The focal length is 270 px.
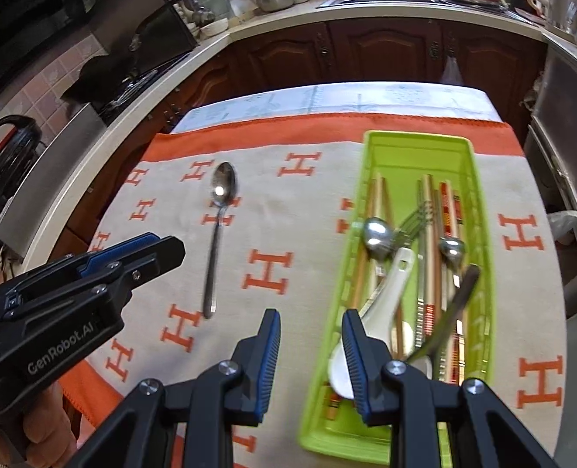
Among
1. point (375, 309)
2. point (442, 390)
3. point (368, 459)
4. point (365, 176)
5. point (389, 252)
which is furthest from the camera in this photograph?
point (365, 176)

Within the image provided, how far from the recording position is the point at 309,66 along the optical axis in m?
0.77

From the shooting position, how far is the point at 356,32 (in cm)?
62.3

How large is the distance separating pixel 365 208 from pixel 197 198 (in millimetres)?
225

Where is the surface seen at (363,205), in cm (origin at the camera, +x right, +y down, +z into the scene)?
(6.5, -2.5, 22.4)

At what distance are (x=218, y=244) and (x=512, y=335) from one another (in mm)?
299

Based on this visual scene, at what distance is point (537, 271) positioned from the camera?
0.16 m

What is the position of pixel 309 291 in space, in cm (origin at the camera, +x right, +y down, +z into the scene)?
(1.8, 4.9, 22.5)

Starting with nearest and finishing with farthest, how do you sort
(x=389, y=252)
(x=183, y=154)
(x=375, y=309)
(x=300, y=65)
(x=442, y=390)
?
1. (x=442, y=390)
2. (x=375, y=309)
3. (x=389, y=252)
4. (x=183, y=154)
5. (x=300, y=65)

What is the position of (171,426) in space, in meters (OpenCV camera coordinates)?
(-0.039, 0.060, 0.062)

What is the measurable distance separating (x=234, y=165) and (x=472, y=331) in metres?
0.34

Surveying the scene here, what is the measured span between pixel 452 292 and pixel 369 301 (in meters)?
0.07

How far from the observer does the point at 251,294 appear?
0.24 m

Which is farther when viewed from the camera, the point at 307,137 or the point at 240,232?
the point at 307,137

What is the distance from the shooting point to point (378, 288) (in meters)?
0.20

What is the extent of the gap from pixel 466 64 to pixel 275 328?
0.91 meters

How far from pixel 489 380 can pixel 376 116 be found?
34.6 centimetres

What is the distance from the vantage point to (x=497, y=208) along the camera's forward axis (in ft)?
0.68

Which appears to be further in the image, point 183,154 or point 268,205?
point 183,154

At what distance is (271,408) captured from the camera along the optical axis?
17.6 cm

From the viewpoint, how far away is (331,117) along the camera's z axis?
362 millimetres

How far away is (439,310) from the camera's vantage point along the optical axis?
17.5 centimetres
